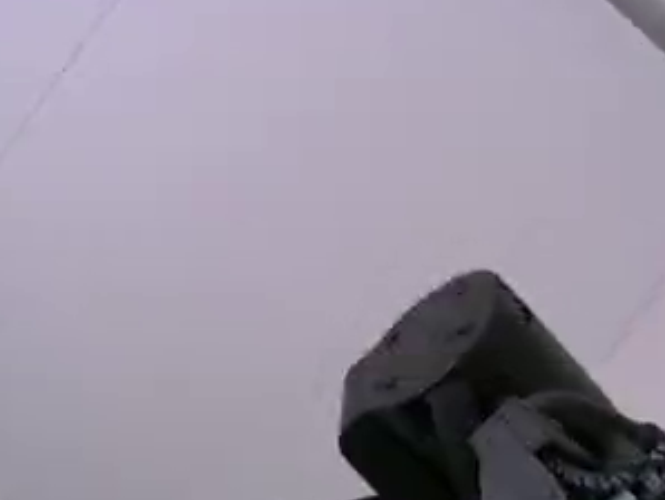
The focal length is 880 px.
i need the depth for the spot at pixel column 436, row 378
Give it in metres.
0.25 m from the camera.

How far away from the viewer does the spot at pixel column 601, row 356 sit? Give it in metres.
Approximately 0.91 m.

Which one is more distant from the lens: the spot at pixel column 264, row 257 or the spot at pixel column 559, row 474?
It's the spot at pixel column 264, row 257.

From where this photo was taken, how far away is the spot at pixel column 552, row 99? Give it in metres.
Approximately 0.88 m.

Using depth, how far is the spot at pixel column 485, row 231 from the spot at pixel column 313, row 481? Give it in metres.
Approximately 0.31 m.

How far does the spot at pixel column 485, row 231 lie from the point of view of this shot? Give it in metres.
Approximately 0.88 m.

